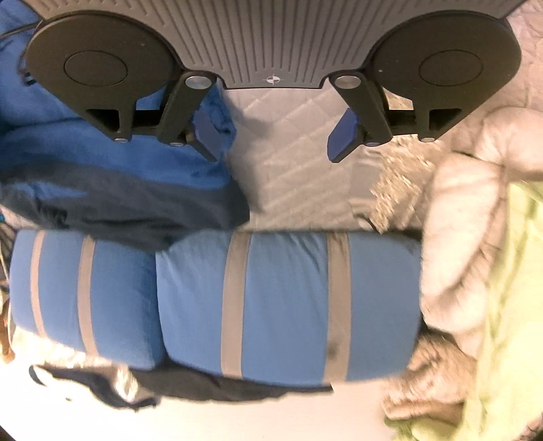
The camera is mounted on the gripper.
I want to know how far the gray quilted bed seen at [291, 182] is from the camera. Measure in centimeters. about 41.1 cm
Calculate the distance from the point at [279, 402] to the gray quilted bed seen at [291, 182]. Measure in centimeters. about 69.4 cm
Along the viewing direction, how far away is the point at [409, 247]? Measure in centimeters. about 44.1 cm
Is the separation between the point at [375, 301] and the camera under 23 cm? no
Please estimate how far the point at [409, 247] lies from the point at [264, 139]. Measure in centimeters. about 34.5 cm
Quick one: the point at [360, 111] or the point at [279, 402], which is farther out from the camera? the point at [279, 402]
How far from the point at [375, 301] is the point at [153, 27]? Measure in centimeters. about 48.5 cm
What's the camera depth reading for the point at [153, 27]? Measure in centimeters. about 3.8 cm
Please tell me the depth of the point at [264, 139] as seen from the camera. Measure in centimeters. about 33.4 cm
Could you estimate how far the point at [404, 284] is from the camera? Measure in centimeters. about 41.9 cm
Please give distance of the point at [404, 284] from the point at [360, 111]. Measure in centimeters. about 44.4 cm
